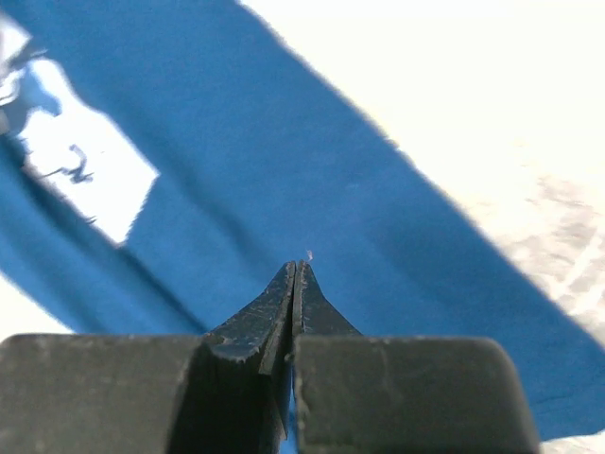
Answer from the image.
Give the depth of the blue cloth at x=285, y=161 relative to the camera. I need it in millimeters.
188 millimeters
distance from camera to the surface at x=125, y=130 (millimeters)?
200 millimeters
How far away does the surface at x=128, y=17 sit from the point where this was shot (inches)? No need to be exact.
7 inches
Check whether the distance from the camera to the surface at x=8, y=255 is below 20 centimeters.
nope
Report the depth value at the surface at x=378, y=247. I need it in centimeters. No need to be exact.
19 centimeters
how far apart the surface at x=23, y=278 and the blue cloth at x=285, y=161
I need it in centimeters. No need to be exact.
20 centimeters
